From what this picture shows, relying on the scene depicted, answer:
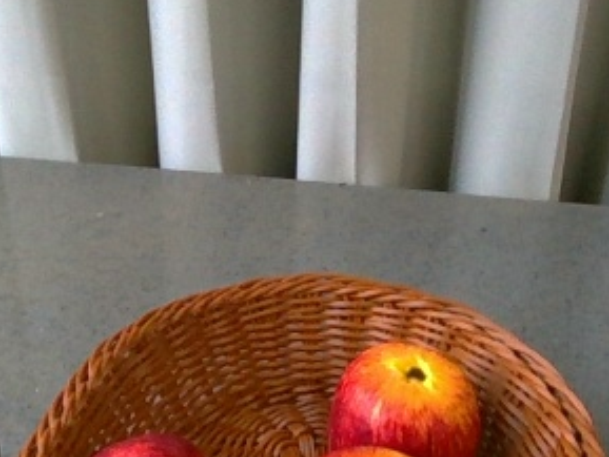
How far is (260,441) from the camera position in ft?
1.401

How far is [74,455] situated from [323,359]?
0.152 metres

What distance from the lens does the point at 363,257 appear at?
61.0cm

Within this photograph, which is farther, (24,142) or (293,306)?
(24,142)

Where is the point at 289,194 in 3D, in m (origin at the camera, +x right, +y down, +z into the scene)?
(-0.013, -0.027, 0.697)

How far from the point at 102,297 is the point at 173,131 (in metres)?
0.204

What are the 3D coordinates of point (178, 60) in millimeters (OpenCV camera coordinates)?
(-101, -134, 672)

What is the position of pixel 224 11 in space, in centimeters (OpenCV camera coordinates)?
(-6.2, -16.5, 64.7)

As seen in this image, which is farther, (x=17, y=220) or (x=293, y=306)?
(x=17, y=220)

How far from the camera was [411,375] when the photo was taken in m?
0.373

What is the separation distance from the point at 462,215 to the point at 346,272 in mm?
129

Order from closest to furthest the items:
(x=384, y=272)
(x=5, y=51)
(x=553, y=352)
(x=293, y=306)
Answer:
(x=293, y=306) < (x=553, y=352) < (x=384, y=272) < (x=5, y=51)

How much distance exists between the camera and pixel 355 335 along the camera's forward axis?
455 mm

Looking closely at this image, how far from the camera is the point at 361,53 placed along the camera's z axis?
0.643m

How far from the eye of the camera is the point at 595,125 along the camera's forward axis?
69.5cm

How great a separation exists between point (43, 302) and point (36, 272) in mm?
39

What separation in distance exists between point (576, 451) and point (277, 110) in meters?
0.445

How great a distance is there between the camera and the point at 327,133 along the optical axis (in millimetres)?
694

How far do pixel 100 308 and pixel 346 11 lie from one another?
0.279m

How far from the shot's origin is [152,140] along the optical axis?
767 mm

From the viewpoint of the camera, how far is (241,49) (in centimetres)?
67.1

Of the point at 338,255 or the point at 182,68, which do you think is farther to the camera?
the point at 182,68

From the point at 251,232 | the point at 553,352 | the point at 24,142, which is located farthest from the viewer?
the point at 24,142
